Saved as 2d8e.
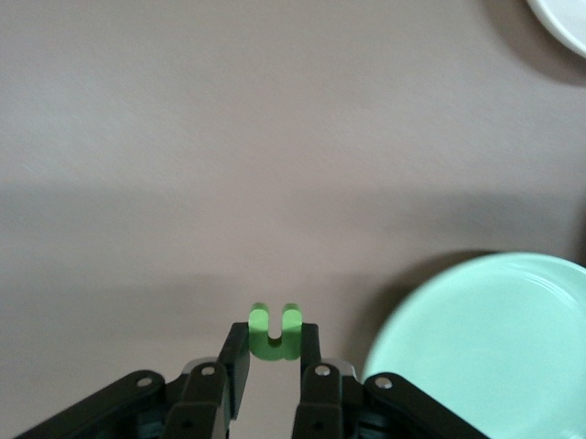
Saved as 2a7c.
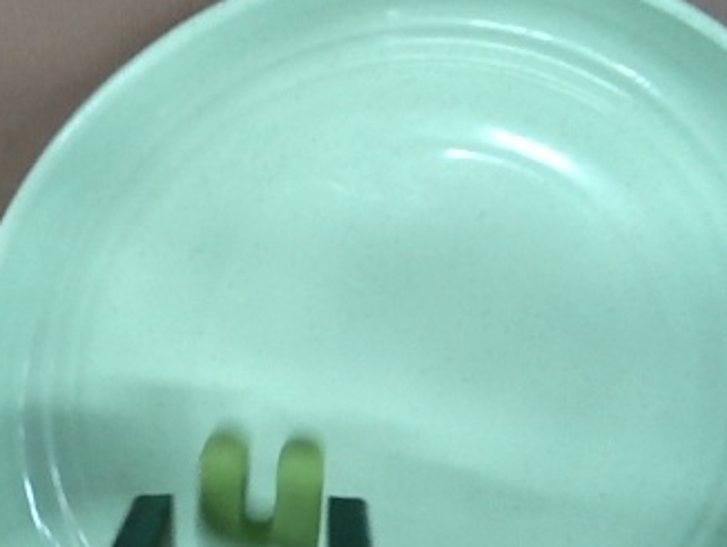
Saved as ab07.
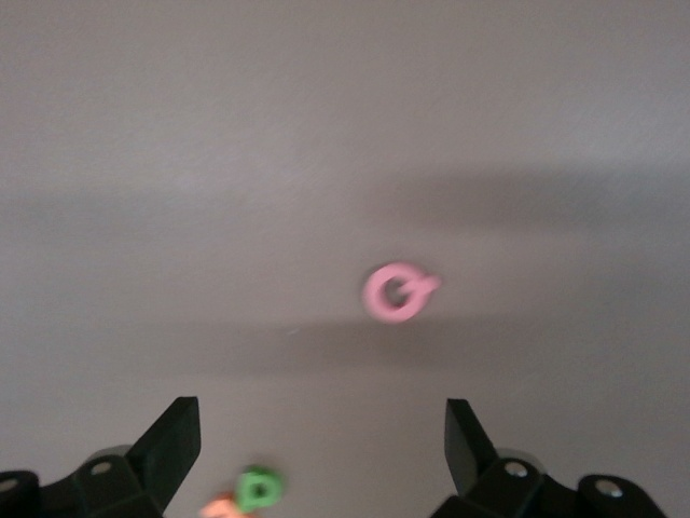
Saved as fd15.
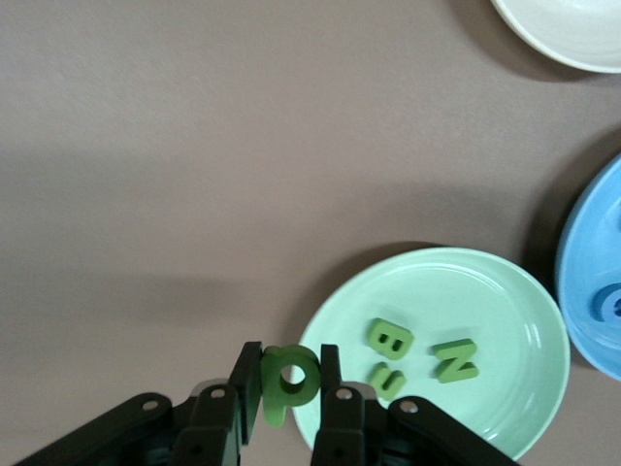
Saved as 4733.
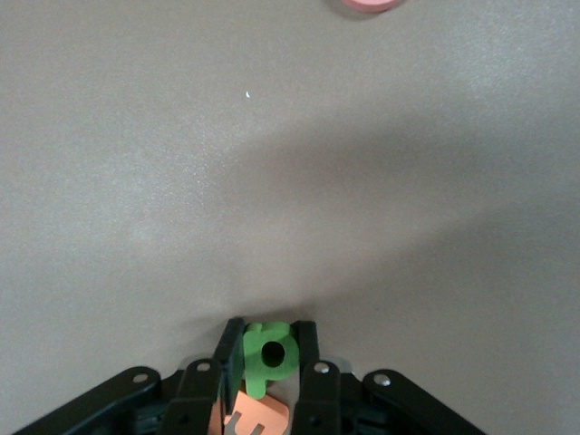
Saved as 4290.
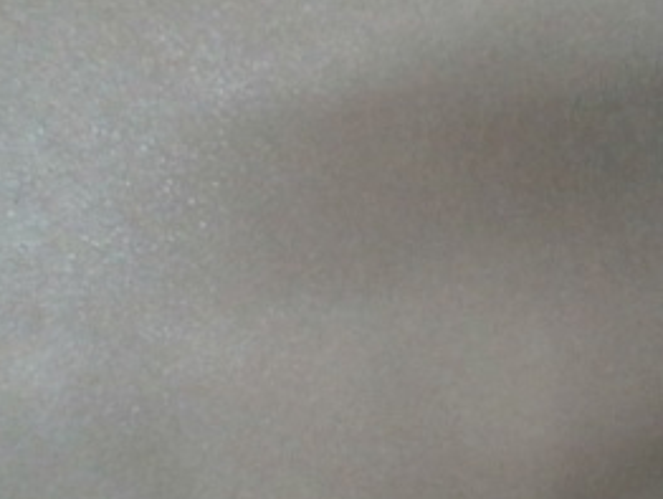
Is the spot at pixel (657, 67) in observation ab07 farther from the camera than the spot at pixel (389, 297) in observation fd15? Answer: no
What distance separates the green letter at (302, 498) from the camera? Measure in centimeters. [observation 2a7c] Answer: 16.2
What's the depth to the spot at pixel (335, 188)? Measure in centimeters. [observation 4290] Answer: 14.5
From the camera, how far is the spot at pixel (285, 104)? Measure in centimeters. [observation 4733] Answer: 14.4
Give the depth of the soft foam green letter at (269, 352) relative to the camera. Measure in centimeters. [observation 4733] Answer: 15.8
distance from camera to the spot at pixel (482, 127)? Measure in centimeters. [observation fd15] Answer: 24.7
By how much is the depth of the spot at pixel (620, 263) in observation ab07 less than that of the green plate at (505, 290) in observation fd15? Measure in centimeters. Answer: 4.0
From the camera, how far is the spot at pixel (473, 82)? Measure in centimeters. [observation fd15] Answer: 24.0
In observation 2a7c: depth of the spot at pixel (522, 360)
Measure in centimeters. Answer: 20.2
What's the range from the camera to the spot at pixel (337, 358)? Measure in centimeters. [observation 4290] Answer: 14.7
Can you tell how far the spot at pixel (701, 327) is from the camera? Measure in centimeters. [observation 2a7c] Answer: 20.6
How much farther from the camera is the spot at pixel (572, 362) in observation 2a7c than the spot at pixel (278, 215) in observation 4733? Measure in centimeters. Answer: 5.4
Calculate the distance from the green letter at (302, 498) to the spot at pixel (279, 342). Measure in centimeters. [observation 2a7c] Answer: 4.1
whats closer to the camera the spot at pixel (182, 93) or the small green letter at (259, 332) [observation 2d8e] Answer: small green letter at (259, 332)
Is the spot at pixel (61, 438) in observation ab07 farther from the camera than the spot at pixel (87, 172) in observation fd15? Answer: yes
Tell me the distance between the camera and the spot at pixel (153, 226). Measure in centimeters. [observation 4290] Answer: 14.9
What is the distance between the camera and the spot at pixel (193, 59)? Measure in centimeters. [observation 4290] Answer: 14.6
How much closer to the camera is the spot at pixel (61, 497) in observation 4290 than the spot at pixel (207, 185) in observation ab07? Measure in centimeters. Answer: 8.8
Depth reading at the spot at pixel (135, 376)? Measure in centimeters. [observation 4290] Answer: 15.1
